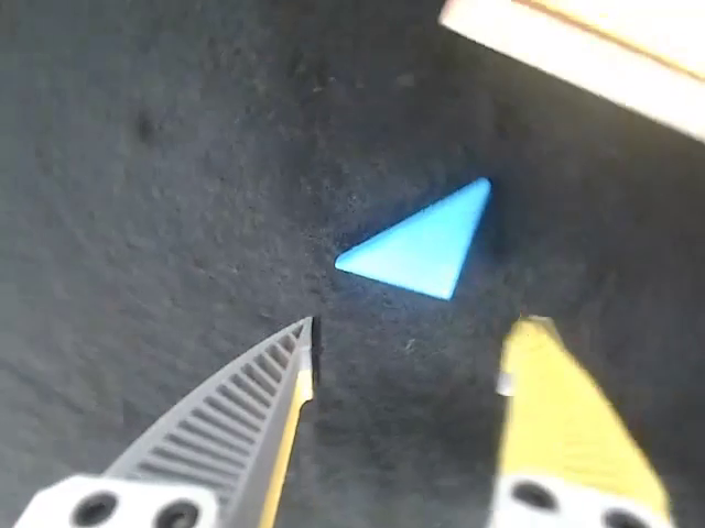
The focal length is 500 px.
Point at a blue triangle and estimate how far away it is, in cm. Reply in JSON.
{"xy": [423, 244], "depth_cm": 14.1}
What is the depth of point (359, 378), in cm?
16.5
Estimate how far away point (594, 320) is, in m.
0.142
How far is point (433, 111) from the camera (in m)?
0.131
